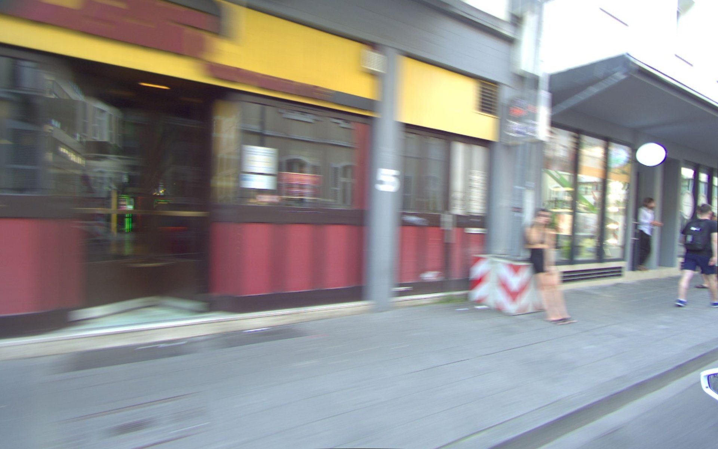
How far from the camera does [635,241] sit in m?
9.40

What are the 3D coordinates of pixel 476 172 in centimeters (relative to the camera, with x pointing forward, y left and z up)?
(641, -200, 92)

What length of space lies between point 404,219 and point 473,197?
4.89ft

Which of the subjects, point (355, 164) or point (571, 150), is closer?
point (355, 164)

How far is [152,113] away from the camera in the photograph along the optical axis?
4418mm

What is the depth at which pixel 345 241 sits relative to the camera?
16.8ft

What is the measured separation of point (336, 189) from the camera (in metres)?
5.92

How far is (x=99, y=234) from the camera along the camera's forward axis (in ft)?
15.8

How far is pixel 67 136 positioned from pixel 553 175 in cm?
1220

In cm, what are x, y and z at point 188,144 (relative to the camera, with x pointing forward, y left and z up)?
(541, 254, 116)

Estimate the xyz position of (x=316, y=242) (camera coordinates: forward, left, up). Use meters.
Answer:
(4.81, 0.59, -0.19)

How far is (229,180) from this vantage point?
4.27 metres

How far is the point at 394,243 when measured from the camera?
5543mm

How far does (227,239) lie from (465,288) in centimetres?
388

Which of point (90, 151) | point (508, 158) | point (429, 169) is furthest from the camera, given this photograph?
point (429, 169)

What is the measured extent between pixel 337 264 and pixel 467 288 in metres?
2.37

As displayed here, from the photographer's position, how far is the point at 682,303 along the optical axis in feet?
21.5

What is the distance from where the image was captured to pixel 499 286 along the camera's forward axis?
18.3 ft

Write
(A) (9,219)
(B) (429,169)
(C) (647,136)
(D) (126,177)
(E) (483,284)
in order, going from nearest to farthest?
(A) (9,219), (E) (483,284), (B) (429,169), (C) (647,136), (D) (126,177)

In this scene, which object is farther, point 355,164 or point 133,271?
point 355,164

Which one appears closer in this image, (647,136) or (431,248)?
(431,248)

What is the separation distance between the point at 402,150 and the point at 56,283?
6.83 m

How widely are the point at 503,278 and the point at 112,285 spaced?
5.13 metres
